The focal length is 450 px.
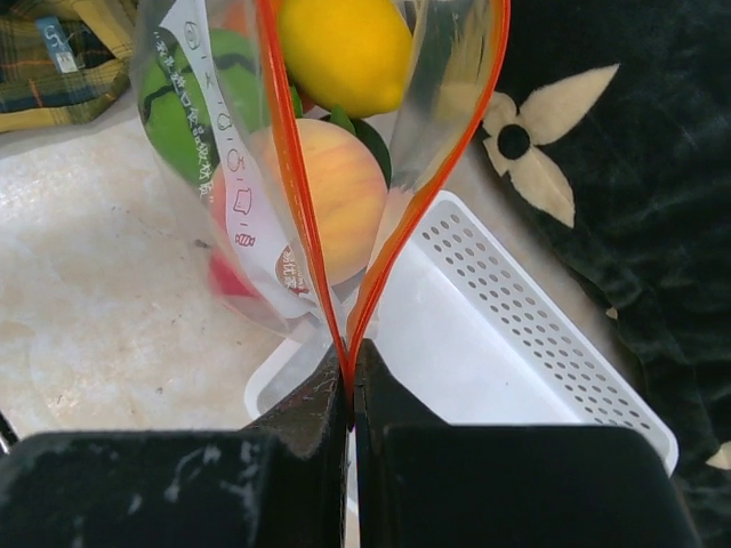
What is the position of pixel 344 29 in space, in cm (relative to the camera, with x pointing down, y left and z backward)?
(-12.3, 1.0, -22.0)

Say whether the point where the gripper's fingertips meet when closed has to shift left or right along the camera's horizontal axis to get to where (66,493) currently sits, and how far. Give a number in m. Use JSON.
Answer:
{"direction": "left", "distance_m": 0.017}

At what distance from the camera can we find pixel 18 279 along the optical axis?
30.7 cm

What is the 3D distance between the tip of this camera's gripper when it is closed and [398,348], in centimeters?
24.2

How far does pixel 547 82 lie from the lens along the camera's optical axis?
33.3 cm

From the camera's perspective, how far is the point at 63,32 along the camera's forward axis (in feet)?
1.07

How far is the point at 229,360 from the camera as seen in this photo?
0.34 meters

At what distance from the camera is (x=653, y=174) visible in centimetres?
32.6

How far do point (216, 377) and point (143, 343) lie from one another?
58 millimetres

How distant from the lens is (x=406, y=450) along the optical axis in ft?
0.11

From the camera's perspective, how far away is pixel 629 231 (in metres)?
0.36

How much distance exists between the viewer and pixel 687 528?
3.0cm

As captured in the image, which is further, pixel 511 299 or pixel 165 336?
pixel 511 299

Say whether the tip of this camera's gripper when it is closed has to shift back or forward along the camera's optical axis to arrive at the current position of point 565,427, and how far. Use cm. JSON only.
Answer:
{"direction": "back", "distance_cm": 11.5}

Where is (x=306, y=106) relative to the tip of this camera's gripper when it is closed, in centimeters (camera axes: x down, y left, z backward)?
(-11.7, 2.9, -10.3)

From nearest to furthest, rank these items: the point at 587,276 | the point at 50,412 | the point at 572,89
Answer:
the point at 50,412 < the point at 572,89 < the point at 587,276

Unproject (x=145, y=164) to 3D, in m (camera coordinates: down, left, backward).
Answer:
(-0.088, 0.171, -0.346)

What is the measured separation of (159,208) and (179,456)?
1.149 ft

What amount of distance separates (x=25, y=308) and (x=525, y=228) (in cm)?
42.9

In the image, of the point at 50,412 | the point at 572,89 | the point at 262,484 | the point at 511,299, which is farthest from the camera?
the point at 511,299

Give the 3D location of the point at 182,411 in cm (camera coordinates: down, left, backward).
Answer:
(9.8, 13.4, -32.6)

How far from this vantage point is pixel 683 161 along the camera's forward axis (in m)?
0.32

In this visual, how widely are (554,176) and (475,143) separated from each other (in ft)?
0.34

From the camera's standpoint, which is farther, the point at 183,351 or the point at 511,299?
the point at 511,299

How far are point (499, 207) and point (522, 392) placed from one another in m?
0.18

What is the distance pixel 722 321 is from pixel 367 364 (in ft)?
1.20
